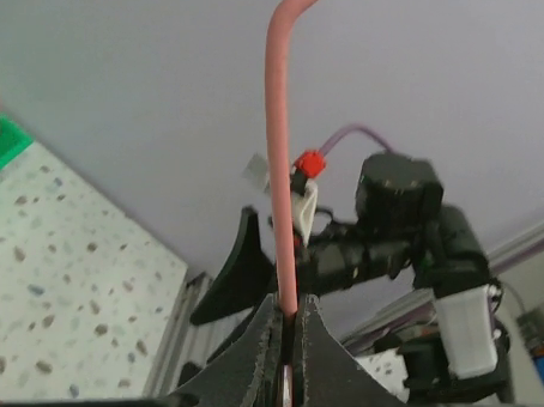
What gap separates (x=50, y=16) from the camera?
686mm

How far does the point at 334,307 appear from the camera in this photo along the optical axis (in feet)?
3.016

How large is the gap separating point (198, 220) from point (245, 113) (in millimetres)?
224

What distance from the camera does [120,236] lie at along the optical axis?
79.7 centimetres

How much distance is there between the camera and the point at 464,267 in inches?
16.21

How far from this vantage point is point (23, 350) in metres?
0.570

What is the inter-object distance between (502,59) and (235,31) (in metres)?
0.376

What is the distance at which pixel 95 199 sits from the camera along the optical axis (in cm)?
80.4

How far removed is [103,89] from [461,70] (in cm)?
52.8

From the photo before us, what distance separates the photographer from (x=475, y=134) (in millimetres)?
694

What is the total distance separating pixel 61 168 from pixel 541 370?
8.402 feet

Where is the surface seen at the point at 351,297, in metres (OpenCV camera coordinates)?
(0.157, 0.185, 0.902)

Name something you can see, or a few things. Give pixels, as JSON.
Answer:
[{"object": "pink wire hanger", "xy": [277, 144]}]

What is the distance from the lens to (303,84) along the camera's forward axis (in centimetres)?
68.5

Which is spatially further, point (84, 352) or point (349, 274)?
point (84, 352)

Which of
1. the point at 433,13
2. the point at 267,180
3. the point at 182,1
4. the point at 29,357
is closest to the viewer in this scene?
the point at 267,180

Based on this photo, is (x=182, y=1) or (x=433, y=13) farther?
(x=182, y=1)

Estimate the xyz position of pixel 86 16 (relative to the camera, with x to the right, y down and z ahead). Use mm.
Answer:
(-254, -258, 680)
